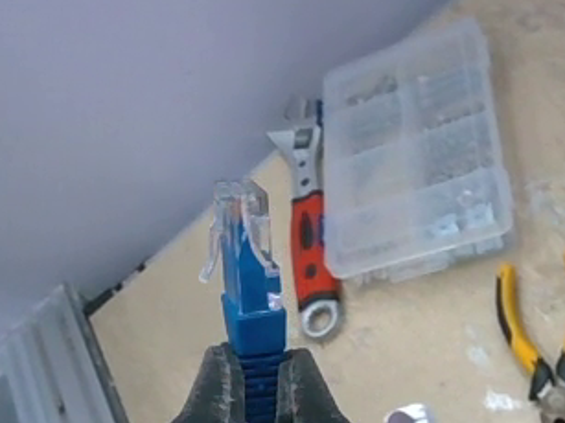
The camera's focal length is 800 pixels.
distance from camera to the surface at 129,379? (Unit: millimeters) Approx. 687 millimeters
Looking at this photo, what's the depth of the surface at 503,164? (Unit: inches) Approx. 22.1 inches
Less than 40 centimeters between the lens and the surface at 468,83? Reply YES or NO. NO
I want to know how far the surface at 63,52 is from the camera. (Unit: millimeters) Approx. 650 millimeters
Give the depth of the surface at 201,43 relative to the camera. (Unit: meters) Approx. 0.699 meters
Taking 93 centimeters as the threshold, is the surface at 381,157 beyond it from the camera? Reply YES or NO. NO
